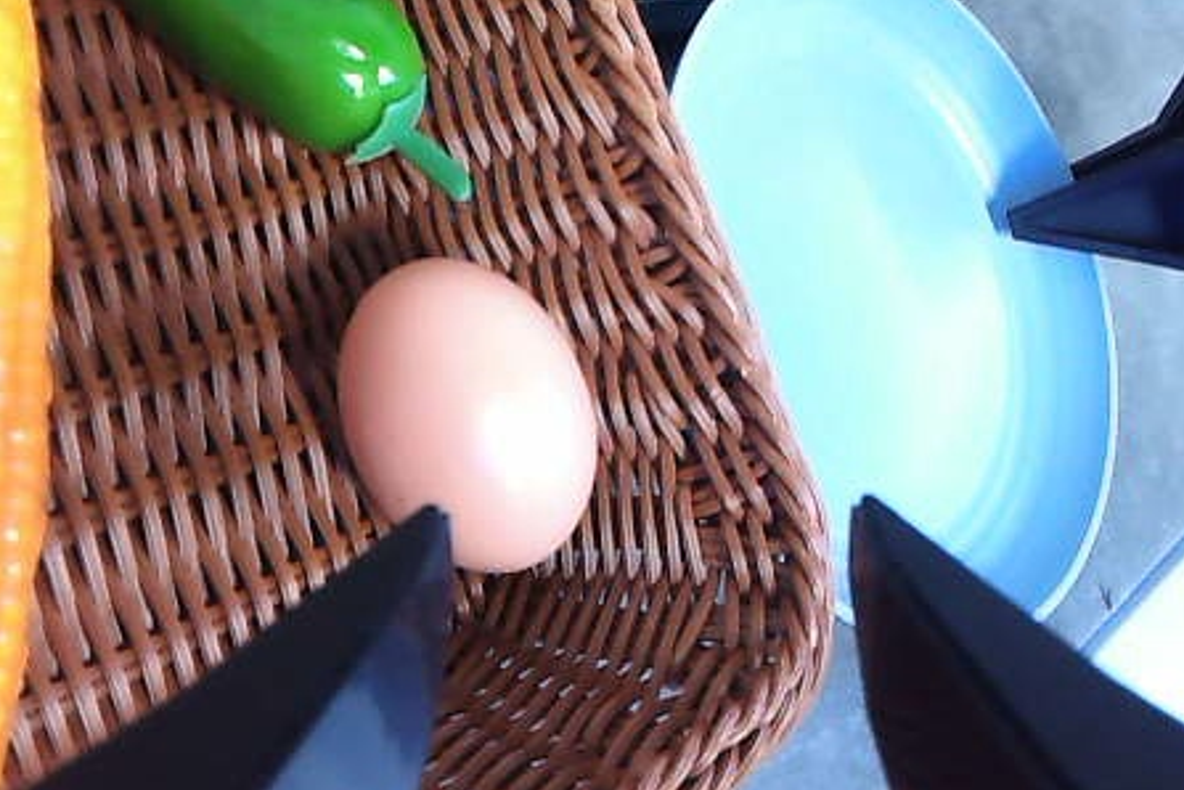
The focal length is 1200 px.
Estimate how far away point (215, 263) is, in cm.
22.5
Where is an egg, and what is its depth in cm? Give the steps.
Position in the image: (464, 401)
Endpoints: (468, 263), (468, 568)
Span in pixels = 568 - 263 = 305 px
Real span ≈ 5.5 cm
Distance = focal length × real span / span in pixels = 1200 × 5.5 / 305 = 21.6 cm
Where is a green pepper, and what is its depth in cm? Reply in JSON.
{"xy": [276, 19], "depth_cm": 20.7}
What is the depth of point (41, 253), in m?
0.16
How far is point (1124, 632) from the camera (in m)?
0.41
